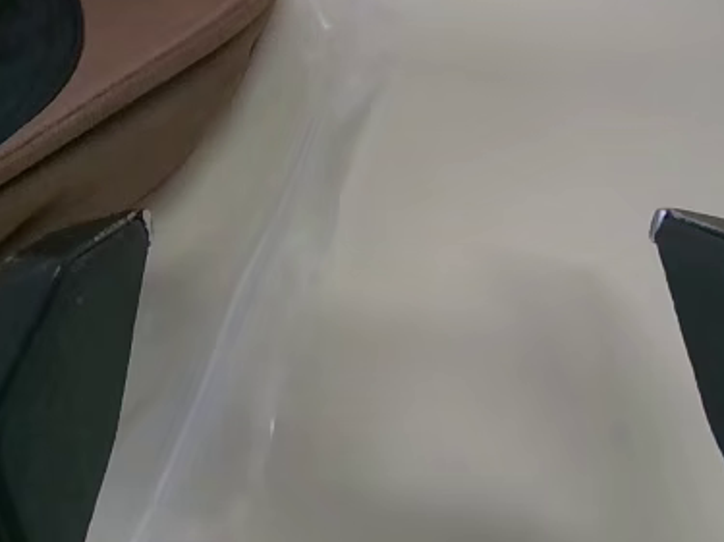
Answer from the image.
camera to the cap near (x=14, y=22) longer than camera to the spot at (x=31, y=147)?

yes

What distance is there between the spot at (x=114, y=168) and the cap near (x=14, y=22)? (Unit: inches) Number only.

1.9

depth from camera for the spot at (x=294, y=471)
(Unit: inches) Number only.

4.9

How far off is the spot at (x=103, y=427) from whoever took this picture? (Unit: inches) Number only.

3.3

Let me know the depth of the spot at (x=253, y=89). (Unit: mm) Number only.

161

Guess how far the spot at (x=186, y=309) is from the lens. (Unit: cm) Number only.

13.9

